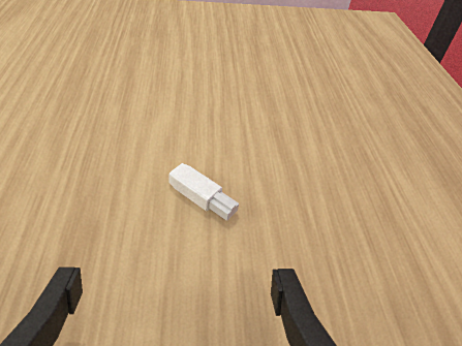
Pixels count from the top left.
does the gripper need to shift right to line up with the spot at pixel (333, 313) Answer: Yes.
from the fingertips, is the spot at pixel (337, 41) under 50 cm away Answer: Yes.
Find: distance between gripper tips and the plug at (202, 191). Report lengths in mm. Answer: The Euclidean distance from the gripper fingertips to the plug at (202, 191) is 76 mm.
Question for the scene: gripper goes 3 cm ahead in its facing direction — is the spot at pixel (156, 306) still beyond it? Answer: No.
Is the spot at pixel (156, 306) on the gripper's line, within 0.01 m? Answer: No.
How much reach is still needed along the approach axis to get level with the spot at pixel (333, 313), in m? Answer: The approach-axis offset between the TCP and the spot at pixel (333, 313) is 0.016 m.
